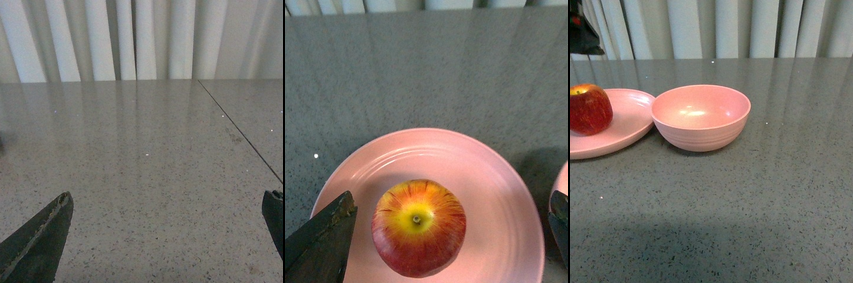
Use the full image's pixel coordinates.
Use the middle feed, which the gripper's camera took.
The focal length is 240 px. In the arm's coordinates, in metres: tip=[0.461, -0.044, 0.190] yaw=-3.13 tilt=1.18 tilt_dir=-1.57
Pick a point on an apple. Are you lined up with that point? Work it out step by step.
Apple: pixel (417, 227)
Spot straight below the gripper: (436, 240)
Gap right in the image ≈ -0.013 m
Gap up in the image ≈ 0.008 m
Image right, in the arm's axes = (cos(yaw), sin(yaw)) = (cos(-3.13), sin(-3.13)) = (-1.000, -0.012)
Image up, in the arm's axes = (-sin(yaw), cos(yaw)) = (0.012, -1.000)
Move = gap right × image right + gap up × image up = -0.013 × (-1.000, -0.012) + 0.008 × (0.012, -1.000) = (0.013, -0.008) m
Target = tip + move = (0.461, -0.044) + (0.013, -0.008) = (0.474, -0.052) m
Length of the move = √(0.013² + (-0.008)²) = 0.015 m
Lined up (within 0.02 m)? 0.015 < 0.02, so yes
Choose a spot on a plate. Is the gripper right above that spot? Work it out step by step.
Plate: pixel (497, 194)
Spot straight below the gripper: (436, 240)
Gap right in the image ≈ 0.066 m
Gap up in the image ≈ 0.060 m
Image right, in the arm's axes = (cos(yaw), sin(yaw)) = (cos(-3.13), sin(-3.13)) = (-1.000, -0.012)
Image up, in the arm's axes = (-sin(yaw), cos(yaw)) = (0.012, -1.000)
Move = gap right × image right + gap up × image up = 0.066 × (-1.000, -0.012) + 0.060 × (0.012, -1.000) = (-0.065, -0.061) m
Target = tip + move = (0.461, -0.044) + (-0.065, -0.061) = (0.396, -0.105) m
Length of the move = √((-0.065)² + (-0.061)²) = 0.089 m
Lined up (within 0.02 m)? 0.089 ≥ 0.02, so no
